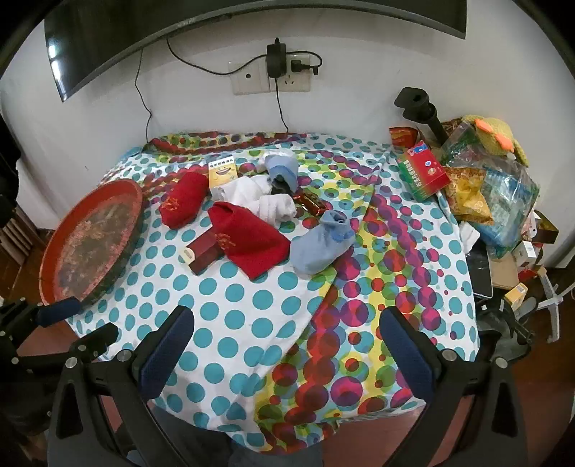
Find the true width of the red sock at (250, 242). (Unit: centimetres) Leave out the unit.
6.2
Between the red-green box at (422, 172) and the red sock at (250, 242), how far is it, in centimetres? Leave out the unit.
30.4
What's the span of the red sock at (250, 242) along its longest direction, in centimetres? Leave out the unit.
10.4
I'd like the distance from the camera to the blue sock at (312, 252). (Unit: centimetres) Leave out the unit.
23.5
Of the red-green box and the red sock at (250, 242), which has the smaller depth?
red sock
